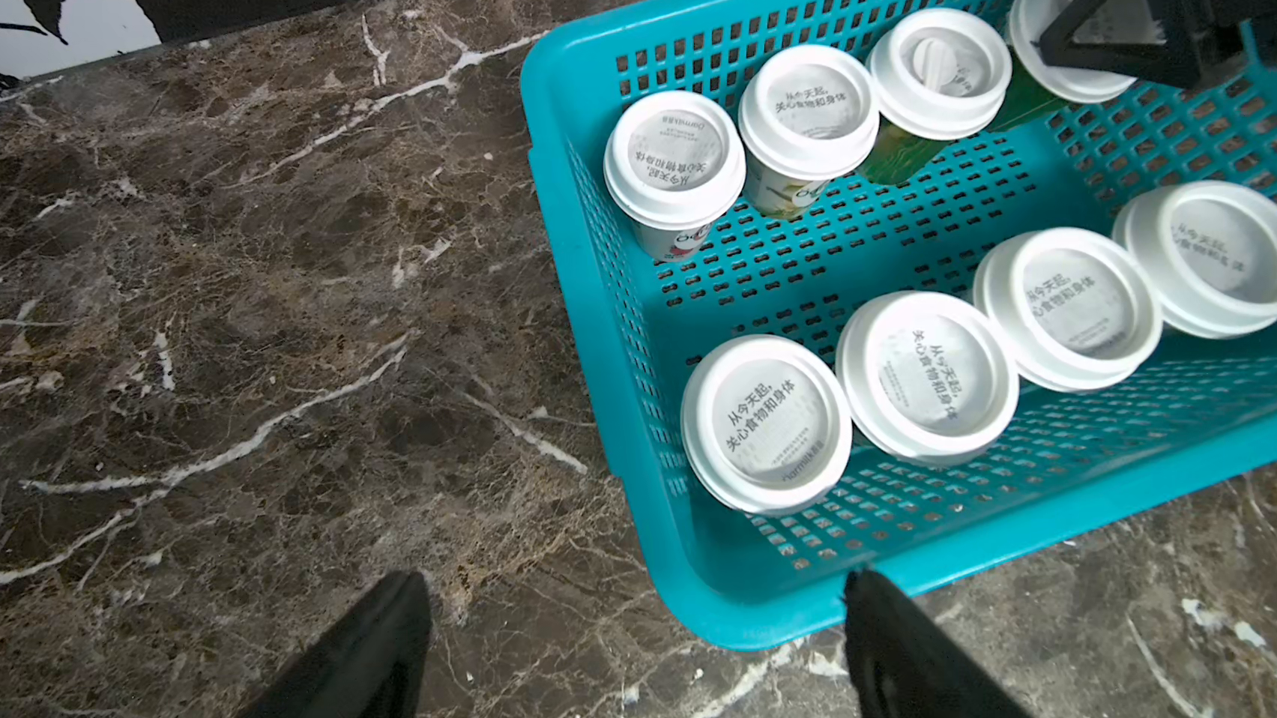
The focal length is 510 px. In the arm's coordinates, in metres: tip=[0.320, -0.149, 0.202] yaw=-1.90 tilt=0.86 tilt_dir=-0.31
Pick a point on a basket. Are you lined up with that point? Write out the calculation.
Basket: at (753, 621)
Spot straight below the gripper: (641, 564)
Offset right in the image ≈ 0.036 m
Offset up in the image ≈ -0.016 m
Image right, in the arm's axes = (cos(yaw), sin(yaw)) = (cos(-1.90), sin(-1.90)) = (-0.323, -0.946)
Image up, in the arm's axes = (-sin(yaw), cos(yaw)) = (0.946, -0.323)
Move = offset right × image right + offset up × image up = 0.036 × (-0.323, -0.946) + (-0.016) × (0.946, -0.323) = (-0.027, -0.029) m
New position = tip + move = (0.320, -0.149) + (-0.027, -0.029) = (0.293, -0.178) m
Length of the move = √((-0.027)² + (-0.029)²) = 0.040 m
Lined up (within 0.02 m)? 0.040 ≥ 0.02, so no
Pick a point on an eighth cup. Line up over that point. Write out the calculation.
Eighth cup: at (1029, 12)
Spot straight below the gripper: (641, 564)
Offset right in the image ≈ 0.203 m
Offset up in the image ≈ 0.240 m
Image right, in the arm's axes = (cos(yaw), sin(yaw)) = (cos(-1.90), sin(-1.90)) = (-0.323, -0.946)
Image up, in the arm's axes = (-sin(yaw), cos(yaw)) = (0.946, -0.323)
Move = offset right × image right + offset up × image up = 0.203 × (-0.323, -0.946) + 0.240 × (0.946, -0.323) = (0.161, -0.270) m
New position = tip + move = (0.320, -0.149) + (0.161, -0.270) = (0.481, -0.419) m
Length of the move = √(0.161² + (-0.270)²) = 0.314 m
Lined up to begin with (within 0.02 m)? 0.314 ≥ 0.02, so no
